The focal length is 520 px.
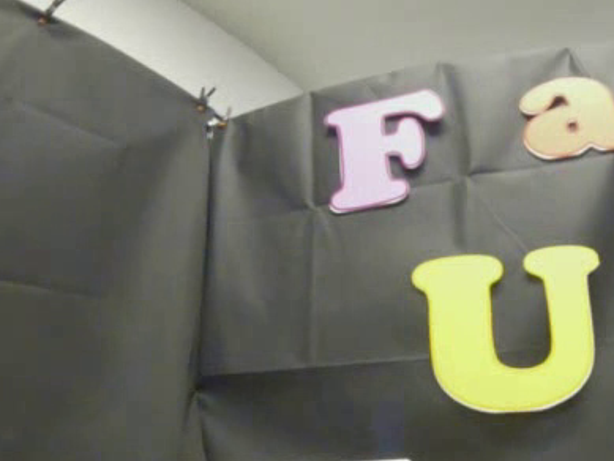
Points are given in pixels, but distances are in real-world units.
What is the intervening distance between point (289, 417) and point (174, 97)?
111.0 centimetres

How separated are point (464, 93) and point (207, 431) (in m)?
1.107

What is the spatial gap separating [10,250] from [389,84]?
101.5 cm

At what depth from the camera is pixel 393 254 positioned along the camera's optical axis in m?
1.044

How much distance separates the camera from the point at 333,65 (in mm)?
3300

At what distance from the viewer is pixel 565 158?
3.124 feet

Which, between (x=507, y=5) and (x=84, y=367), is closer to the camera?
(x=84, y=367)

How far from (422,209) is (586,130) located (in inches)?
16.50

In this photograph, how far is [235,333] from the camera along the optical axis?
1149 millimetres

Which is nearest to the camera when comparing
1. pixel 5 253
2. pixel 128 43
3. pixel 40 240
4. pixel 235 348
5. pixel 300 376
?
pixel 5 253

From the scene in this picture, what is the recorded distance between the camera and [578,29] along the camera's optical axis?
2410mm

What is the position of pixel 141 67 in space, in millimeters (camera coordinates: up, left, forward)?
(572, 471, 1366)

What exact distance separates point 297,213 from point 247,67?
2336mm

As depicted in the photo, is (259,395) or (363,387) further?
(259,395)

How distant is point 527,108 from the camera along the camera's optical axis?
105.1cm

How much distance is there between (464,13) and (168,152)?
2.130 metres

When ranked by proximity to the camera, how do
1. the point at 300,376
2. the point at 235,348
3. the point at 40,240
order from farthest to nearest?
the point at 235,348 → the point at 300,376 → the point at 40,240

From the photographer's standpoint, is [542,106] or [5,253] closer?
[5,253]

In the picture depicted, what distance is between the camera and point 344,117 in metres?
1.328

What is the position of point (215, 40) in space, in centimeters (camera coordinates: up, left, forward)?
(140.6, 56.5, 297.2)

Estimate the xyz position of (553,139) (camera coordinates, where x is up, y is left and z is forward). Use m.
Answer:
(0.253, -0.513, 0.988)

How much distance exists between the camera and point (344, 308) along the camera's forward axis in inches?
40.83

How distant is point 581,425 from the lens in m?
0.696
